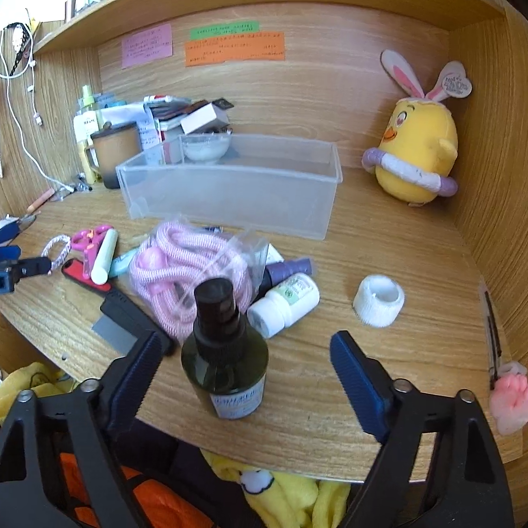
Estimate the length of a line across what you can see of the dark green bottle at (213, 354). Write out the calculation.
Real span ≈ 3.6 cm
Edges: (184, 371), (256, 331)
Span in pixels = sqrt((256 - 184)^2 + (371 - 331)^2) = 82 px
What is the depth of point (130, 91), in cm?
45.2
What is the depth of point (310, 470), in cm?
10.2
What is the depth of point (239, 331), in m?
0.093
